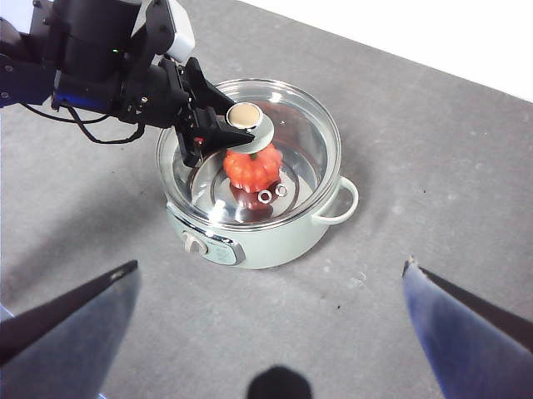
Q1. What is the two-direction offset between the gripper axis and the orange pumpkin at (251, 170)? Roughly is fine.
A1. 3 cm left, 8 cm down

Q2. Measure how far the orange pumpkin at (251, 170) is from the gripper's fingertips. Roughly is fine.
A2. 38 cm

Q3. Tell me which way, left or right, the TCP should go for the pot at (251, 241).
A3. left

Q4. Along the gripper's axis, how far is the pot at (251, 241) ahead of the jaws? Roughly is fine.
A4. 28 cm

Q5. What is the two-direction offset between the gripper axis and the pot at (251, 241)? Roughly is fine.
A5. 3 cm left, 14 cm down

